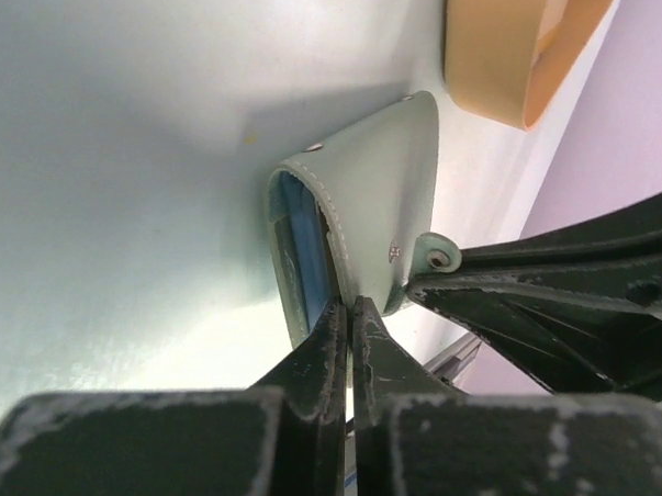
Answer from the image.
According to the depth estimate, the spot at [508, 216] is 55.4 cm from the camera.
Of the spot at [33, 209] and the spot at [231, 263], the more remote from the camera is the spot at [231, 263].
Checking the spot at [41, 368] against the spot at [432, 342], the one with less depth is the spot at [41, 368].
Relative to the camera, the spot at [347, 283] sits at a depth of 13.4 cm.
